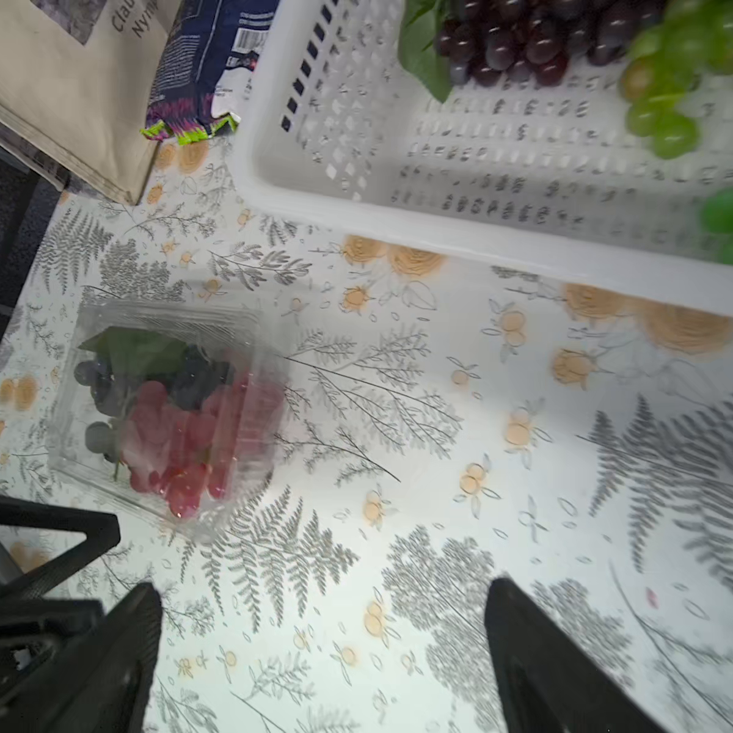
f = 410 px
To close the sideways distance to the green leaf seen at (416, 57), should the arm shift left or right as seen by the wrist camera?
right
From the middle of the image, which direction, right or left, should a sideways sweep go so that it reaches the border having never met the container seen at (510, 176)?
left
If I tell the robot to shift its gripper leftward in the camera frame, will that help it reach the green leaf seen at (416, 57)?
no
